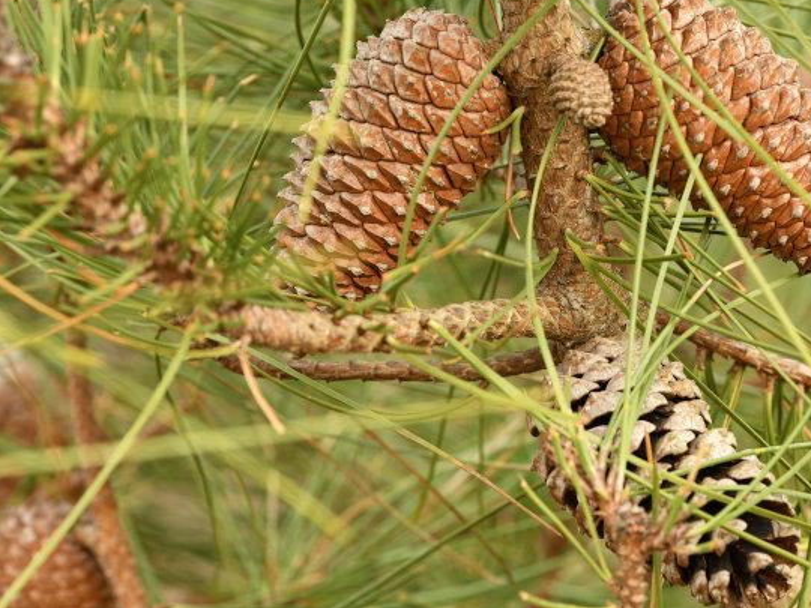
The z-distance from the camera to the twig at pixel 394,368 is 522 mm.
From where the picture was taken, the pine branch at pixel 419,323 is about 487 mm away.
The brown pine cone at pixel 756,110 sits 510 mm from the camera.
